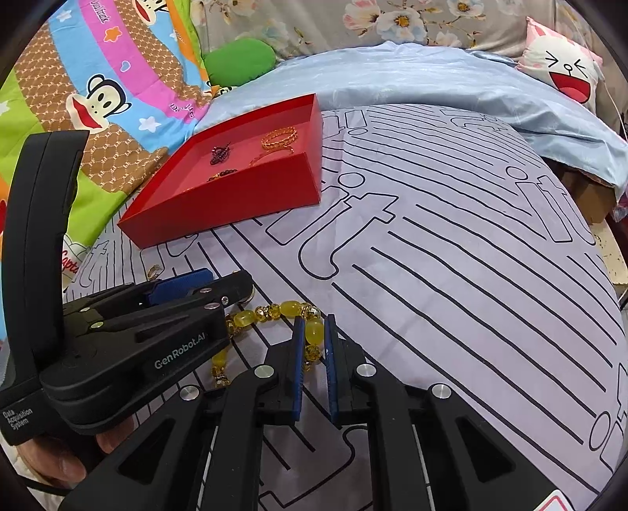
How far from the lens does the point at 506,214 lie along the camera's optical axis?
0.471 feet

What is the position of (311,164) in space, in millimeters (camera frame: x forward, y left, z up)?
(180, 3, 79)

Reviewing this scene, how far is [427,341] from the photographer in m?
0.115

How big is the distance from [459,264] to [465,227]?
35mm

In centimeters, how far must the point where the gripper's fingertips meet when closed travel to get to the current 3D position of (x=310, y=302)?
2.5

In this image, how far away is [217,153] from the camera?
0.347 m

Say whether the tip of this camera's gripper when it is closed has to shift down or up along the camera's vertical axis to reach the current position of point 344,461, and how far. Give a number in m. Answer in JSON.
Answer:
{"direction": "down", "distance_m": 0.059}

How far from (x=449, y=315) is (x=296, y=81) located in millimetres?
628

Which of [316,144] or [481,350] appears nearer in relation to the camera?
[481,350]

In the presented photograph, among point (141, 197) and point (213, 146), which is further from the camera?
point (213, 146)

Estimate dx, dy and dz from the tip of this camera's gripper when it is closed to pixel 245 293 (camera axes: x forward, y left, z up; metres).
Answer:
(0.027, 0.048, 0.018)

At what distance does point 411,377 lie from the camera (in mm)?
107

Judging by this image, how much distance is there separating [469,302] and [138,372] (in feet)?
0.521

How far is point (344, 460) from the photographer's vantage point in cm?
9.0

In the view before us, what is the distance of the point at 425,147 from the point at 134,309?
0.302 m

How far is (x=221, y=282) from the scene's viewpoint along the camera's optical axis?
0.139 meters

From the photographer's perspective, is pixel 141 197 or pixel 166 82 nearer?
pixel 141 197

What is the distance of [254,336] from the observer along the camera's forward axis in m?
0.146

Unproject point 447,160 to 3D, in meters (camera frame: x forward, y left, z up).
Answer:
(0.202, -0.132, 0.104)

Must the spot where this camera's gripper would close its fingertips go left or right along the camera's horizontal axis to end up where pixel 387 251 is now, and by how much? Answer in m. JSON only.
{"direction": "right", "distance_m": 0.047}

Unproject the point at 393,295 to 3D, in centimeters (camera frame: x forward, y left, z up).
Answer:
(13.7, -4.6, -1.8)

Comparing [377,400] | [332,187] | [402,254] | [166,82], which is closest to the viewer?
[377,400]

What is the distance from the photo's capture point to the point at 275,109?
33.0cm

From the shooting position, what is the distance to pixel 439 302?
12.5 cm

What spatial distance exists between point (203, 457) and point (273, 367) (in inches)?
1.60

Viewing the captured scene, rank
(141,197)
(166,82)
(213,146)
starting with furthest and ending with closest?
(166,82) > (213,146) > (141,197)

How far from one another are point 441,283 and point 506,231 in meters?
0.073
